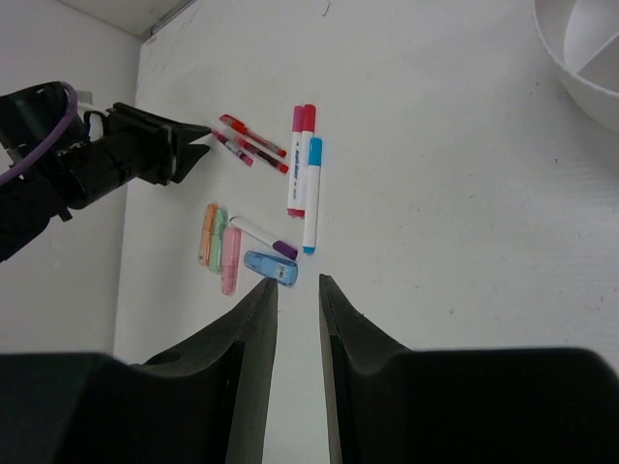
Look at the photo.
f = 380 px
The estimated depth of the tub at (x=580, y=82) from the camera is 175 mm.
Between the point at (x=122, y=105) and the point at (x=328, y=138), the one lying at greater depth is the point at (x=122, y=105).
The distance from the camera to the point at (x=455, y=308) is 296 mm.
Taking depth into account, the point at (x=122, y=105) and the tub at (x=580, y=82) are 476 mm apart.
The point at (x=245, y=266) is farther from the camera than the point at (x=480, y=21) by 174 mm.
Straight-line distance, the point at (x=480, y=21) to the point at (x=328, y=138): 168 mm.
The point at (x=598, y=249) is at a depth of 239 mm.
